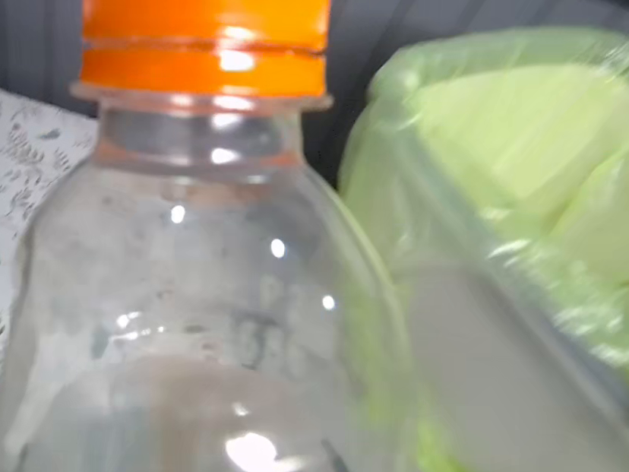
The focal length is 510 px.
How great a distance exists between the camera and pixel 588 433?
0.636ft

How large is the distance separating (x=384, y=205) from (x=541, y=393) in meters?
0.08

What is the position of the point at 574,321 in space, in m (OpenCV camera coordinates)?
(0.076, 0.023, 0.190)

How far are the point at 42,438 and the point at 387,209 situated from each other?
0.17 metres

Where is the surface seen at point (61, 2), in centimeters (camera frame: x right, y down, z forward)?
(-25.9, -22.6, 46.7)

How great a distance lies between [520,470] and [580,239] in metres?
0.24

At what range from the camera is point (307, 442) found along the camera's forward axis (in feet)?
0.21

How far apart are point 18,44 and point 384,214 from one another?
49.0cm

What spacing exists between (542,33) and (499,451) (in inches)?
8.81

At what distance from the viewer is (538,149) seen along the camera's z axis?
40.8 centimetres

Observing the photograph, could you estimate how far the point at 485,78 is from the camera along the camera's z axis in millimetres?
317

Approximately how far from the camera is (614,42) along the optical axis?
359 mm

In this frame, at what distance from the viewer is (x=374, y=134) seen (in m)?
0.22

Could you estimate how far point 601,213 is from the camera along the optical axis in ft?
1.35

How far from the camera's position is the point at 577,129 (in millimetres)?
395

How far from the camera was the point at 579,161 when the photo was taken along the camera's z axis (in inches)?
16.02

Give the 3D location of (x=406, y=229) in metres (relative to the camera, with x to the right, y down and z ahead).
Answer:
(0.032, -0.003, 0.213)
